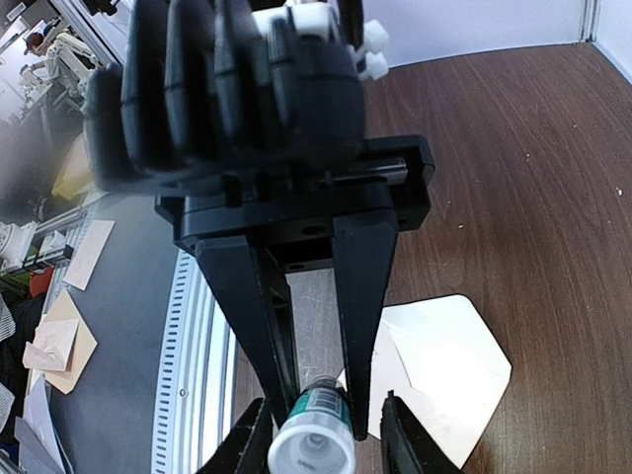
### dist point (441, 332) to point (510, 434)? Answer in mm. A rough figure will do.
132 mm

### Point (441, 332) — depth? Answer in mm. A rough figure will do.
323 mm

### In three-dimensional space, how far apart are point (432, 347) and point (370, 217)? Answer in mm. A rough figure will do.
267 mm

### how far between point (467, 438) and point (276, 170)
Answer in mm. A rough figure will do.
309 mm

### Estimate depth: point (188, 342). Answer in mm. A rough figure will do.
418 mm

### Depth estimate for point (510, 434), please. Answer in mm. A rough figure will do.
248 mm

